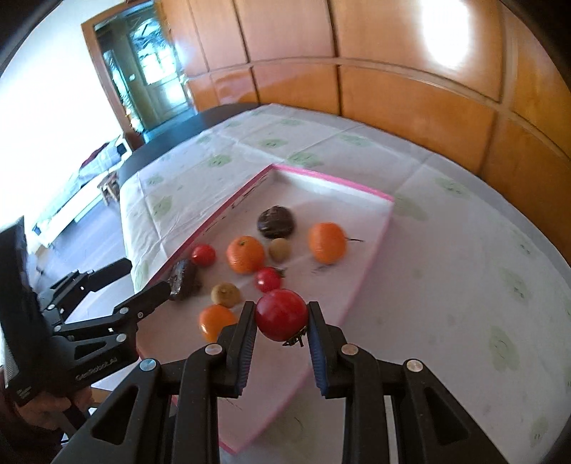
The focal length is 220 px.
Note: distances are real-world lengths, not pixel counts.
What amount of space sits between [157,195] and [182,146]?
23.8 centimetres

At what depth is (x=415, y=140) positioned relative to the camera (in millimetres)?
370

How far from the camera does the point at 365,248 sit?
0.228 m

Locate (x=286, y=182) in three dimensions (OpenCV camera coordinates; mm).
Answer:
(7, -99, 316)

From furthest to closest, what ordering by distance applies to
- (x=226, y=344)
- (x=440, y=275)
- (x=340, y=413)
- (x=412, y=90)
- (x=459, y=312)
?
1. (x=412, y=90)
2. (x=440, y=275)
3. (x=459, y=312)
4. (x=340, y=413)
5. (x=226, y=344)

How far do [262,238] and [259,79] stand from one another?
0.681 metres

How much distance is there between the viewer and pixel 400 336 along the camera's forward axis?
17.0 cm

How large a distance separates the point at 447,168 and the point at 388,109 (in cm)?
19.1

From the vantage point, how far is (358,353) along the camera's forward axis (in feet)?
0.250

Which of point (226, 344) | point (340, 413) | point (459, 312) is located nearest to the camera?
point (226, 344)

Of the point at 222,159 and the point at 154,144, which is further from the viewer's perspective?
the point at 154,144

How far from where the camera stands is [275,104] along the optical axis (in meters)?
0.620

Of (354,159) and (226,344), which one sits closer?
(226,344)

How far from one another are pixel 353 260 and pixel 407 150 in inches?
11.23

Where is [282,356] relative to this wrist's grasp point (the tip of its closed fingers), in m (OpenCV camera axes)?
(0.000, 0.057, 0.048)

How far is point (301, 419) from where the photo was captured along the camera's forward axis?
0.463 ft

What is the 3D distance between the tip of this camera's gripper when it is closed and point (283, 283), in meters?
0.092

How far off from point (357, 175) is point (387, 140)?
0.156 m

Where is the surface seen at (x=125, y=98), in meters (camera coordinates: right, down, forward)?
(-2.774, -2.694, 2.455)

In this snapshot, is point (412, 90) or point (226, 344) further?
point (412, 90)

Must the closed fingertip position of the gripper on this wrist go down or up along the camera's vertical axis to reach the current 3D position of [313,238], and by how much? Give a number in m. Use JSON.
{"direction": "up", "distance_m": 0.046}

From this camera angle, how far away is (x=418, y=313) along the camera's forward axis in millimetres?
178

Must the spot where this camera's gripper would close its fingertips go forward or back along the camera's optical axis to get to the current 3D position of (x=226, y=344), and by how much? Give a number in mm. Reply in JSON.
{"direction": "back", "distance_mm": 47}

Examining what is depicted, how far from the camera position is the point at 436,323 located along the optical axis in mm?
168

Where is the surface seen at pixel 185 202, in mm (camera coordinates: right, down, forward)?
(-165, -81, 348)

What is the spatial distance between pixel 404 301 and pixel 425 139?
14.71 inches

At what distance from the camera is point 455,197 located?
256 millimetres
